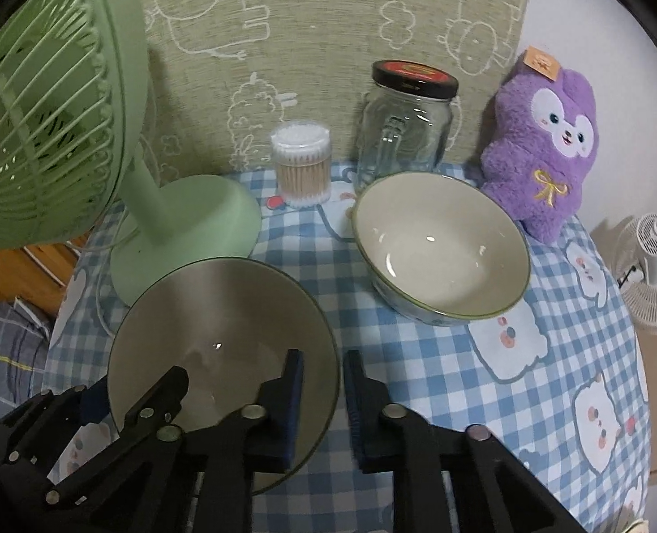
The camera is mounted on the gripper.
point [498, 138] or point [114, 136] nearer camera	point [114, 136]
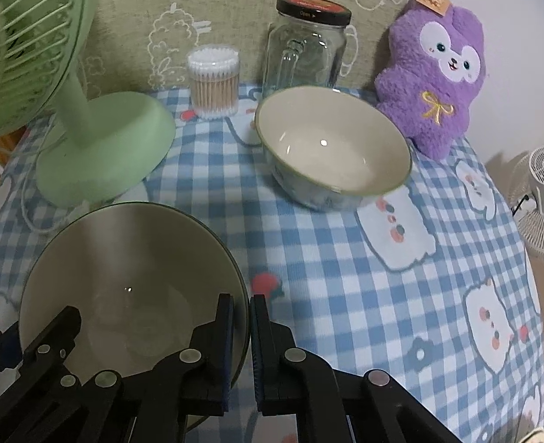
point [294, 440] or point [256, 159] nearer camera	point [294, 440]
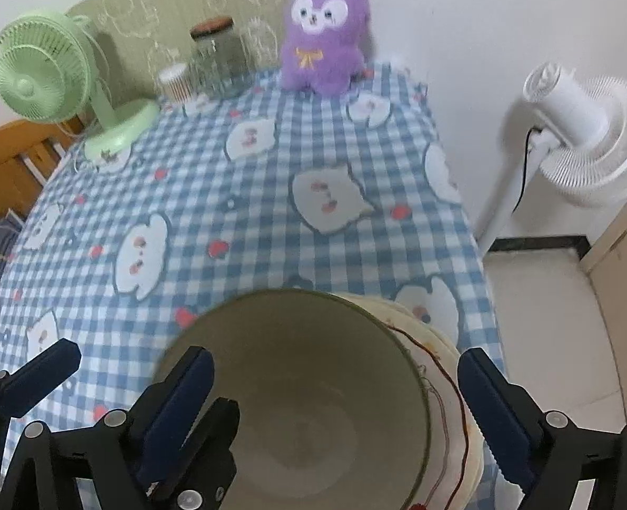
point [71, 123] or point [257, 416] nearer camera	point [257, 416]
